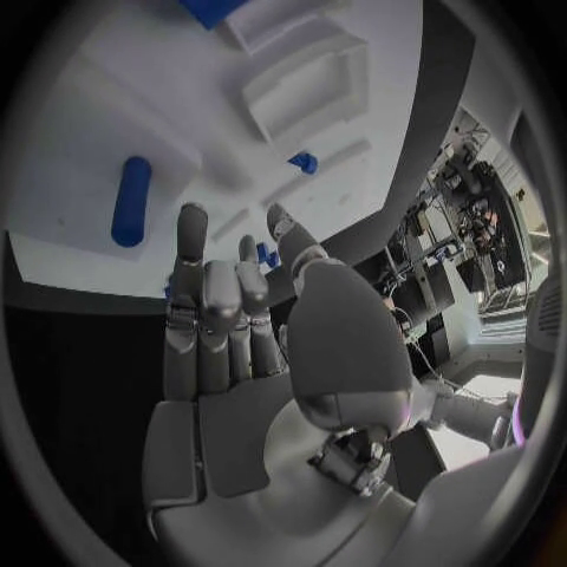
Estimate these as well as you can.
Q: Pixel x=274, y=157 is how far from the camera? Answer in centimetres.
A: 11.1 cm
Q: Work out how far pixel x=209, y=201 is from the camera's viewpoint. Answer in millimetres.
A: 125 mm
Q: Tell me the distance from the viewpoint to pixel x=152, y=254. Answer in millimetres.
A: 144 mm
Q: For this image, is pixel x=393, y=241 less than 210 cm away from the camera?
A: yes
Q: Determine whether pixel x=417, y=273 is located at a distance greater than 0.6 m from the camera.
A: yes
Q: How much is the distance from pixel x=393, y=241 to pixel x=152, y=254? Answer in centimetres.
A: 162.7 cm
